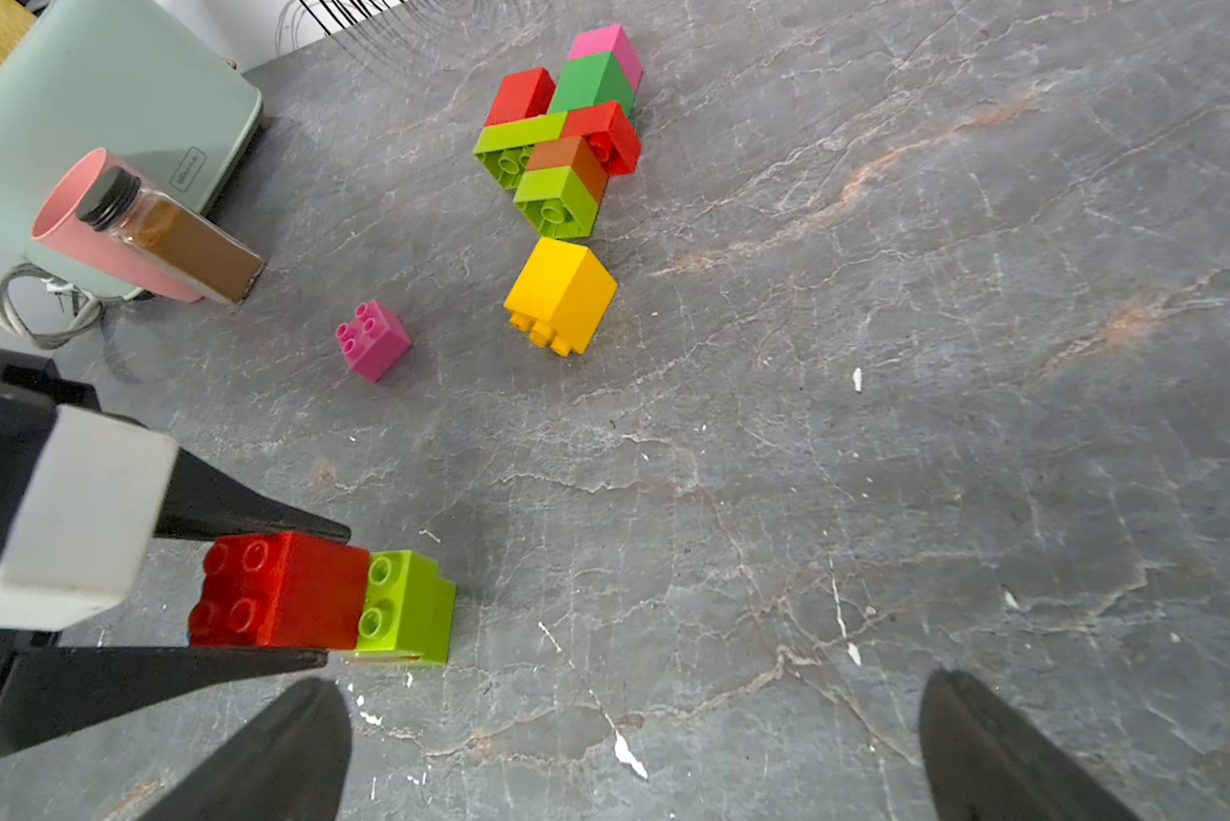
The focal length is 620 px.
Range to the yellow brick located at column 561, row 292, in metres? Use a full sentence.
The yellow brick located at column 561, row 292 has a depth from the camera of 0.282 m.
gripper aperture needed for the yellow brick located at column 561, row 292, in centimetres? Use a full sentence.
The width of the yellow brick located at column 561, row 292 is 4.3 cm.
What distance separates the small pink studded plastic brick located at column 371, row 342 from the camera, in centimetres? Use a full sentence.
In this image, the depth of the small pink studded plastic brick located at column 371, row 342 is roughly 35.3 cm.
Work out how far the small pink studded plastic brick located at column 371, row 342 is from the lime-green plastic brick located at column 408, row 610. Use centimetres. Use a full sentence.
As the crow flies, the small pink studded plastic brick located at column 371, row 342 to the lime-green plastic brick located at column 408, row 610 is 16.7 cm.
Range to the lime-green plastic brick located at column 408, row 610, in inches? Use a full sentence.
The lime-green plastic brick located at column 408, row 610 lies at roughly 9.1 in from the camera.
